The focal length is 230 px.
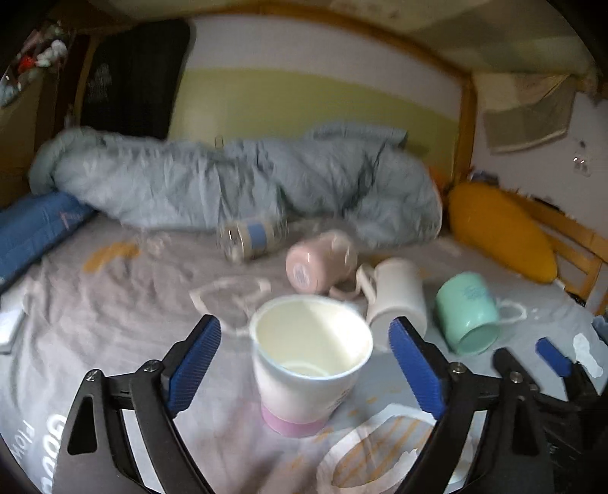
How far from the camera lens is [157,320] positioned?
9.79 inches

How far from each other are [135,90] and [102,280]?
86.9cm

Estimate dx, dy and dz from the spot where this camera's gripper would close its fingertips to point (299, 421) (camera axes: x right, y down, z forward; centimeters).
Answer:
(-0.2, 8.6, 0.6)

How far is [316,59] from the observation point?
0.76 m

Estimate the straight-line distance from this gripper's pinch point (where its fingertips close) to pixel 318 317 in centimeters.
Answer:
4.9

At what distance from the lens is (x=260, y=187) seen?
23.53 inches

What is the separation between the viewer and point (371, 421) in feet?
0.56

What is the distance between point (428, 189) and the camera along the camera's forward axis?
75.7cm

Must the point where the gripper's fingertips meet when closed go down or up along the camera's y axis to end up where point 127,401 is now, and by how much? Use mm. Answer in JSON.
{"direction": "down", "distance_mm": 19}

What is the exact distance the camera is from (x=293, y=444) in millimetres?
146

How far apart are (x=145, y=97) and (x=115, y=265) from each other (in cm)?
79.9

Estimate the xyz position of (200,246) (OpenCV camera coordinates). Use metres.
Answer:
(-0.216, -0.016, 0.464)

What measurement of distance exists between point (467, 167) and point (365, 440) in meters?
1.44

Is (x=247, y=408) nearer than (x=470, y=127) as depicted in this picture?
Yes

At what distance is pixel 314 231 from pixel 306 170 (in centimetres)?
18.2

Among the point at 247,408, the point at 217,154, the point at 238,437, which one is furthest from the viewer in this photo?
the point at 217,154

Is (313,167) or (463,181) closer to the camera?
(313,167)

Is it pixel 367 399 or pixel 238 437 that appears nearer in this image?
pixel 238 437

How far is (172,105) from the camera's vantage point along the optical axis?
2.380 feet

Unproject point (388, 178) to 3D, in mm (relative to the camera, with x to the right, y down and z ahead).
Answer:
(311, -273, 774)

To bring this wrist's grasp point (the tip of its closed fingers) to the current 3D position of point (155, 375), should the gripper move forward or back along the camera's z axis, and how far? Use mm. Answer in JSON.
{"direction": "back", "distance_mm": 70}

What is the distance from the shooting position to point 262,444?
141 mm

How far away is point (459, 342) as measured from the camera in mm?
235

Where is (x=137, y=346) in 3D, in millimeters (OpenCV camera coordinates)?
(-186, 105, 200)

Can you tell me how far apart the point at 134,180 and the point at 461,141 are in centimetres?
150.1

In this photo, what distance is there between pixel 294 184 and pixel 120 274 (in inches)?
19.19

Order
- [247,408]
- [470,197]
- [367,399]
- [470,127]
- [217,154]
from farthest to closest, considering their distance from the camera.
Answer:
[470,127]
[470,197]
[217,154]
[367,399]
[247,408]
